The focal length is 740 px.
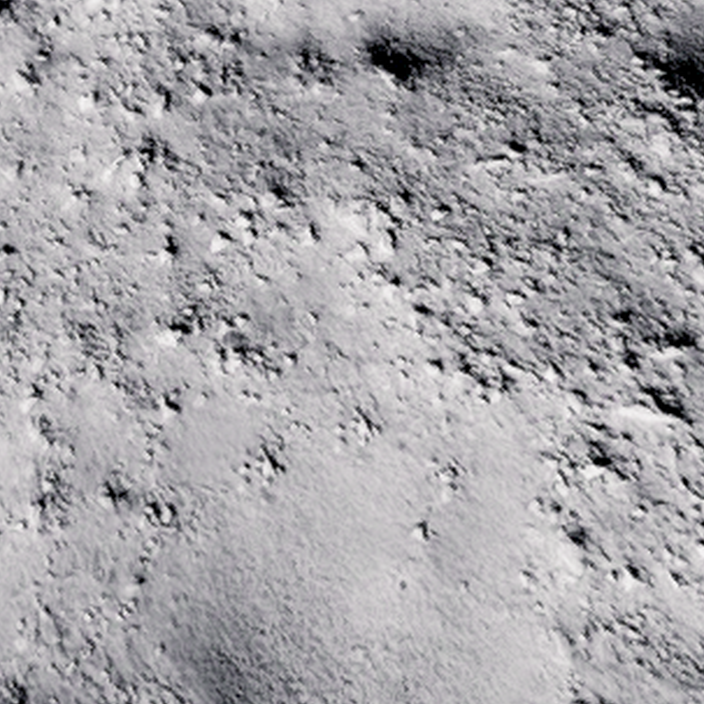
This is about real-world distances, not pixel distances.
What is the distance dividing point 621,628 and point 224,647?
127 cm

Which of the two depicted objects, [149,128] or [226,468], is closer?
[226,468]

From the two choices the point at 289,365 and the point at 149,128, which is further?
the point at 149,128

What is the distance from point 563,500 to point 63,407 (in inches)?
73.5

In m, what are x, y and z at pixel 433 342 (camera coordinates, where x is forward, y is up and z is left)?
(2.82, 0.05, -0.30)

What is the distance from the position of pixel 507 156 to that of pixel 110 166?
174cm

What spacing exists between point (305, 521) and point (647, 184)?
1.81 m

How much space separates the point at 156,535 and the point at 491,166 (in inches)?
74.3

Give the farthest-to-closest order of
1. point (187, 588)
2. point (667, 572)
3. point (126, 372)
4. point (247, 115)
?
point (247, 115), point (126, 372), point (187, 588), point (667, 572)

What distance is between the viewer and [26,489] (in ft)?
9.54

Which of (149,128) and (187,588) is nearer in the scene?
(187,588)

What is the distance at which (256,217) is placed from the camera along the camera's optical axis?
3.06m

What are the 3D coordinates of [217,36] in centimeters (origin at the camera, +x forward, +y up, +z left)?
(333, 151, 65)

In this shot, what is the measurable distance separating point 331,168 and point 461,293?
30.6 inches

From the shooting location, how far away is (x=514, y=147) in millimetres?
2986

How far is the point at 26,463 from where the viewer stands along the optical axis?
2.93 m

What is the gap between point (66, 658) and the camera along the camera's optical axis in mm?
2757

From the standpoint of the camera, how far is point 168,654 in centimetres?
273

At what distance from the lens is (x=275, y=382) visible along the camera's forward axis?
288cm

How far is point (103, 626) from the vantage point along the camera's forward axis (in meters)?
2.77

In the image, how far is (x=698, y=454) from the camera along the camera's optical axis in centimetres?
259

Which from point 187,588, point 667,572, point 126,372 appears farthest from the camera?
point 126,372

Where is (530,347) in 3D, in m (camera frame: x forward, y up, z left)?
(2.76, 0.04, -0.65)
